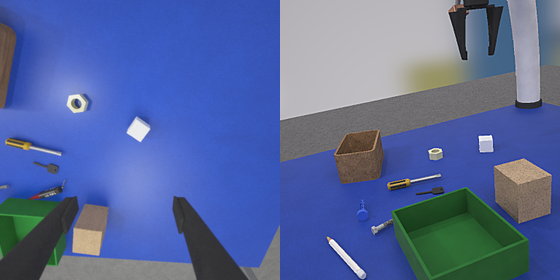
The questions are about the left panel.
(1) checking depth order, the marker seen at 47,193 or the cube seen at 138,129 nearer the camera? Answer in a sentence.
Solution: Looking at the marker seen at 47,193 and the cube seen at 138,129, what sits nearer the lens is the cube.
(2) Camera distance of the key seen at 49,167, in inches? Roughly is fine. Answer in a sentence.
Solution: The depth of the key seen at 49,167 is 14 in.
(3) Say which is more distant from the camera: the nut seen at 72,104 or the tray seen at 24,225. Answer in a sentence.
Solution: Of the nut seen at 72,104 and the tray seen at 24,225, the one sitting further away is the tray.
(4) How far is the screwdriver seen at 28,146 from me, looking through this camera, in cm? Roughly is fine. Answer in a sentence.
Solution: Seen from the camera, the screwdriver seen at 28,146 lies at a depth of 32 cm.
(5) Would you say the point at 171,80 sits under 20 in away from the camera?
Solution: yes
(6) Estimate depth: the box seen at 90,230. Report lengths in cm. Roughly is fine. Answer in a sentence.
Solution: In this image, the depth of the box seen at 90,230 is roughly 32 cm.
